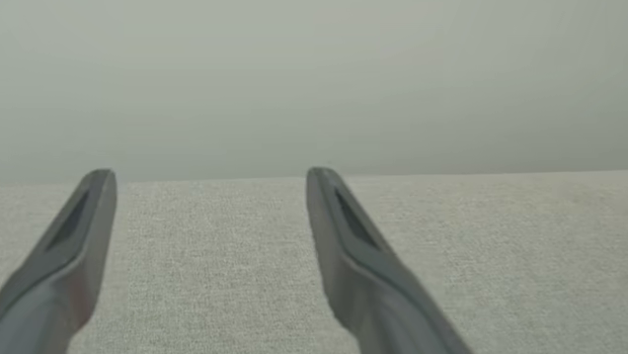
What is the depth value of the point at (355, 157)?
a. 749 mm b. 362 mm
a. 749 mm
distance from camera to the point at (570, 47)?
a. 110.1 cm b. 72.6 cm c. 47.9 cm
b. 72.6 cm
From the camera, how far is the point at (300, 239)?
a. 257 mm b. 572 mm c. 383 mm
c. 383 mm
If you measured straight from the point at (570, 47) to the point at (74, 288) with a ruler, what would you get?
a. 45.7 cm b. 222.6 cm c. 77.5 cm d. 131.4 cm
c. 77.5 cm
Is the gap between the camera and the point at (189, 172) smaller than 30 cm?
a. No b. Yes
a. No
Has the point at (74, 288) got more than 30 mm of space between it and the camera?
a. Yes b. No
a. Yes
